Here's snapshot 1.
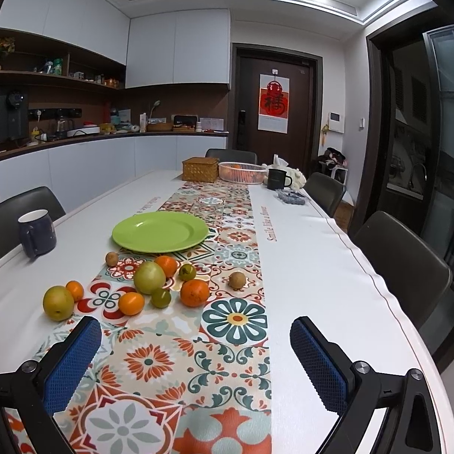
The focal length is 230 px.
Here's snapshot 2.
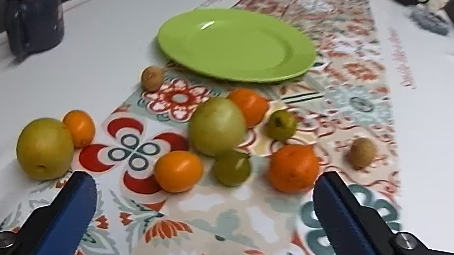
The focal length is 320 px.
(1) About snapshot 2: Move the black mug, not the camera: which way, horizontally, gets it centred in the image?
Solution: right
